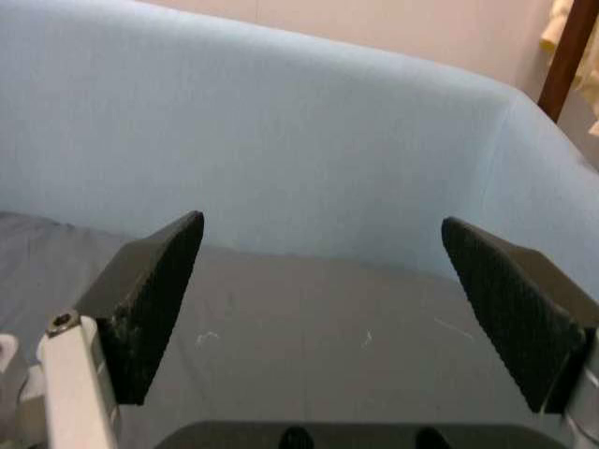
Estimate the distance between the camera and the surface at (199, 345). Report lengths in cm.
45 centimeters
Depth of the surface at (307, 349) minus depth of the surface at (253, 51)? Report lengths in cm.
-15 centimeters
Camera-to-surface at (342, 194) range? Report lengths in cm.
72 centimeters
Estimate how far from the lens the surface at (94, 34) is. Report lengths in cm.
60 centimeters
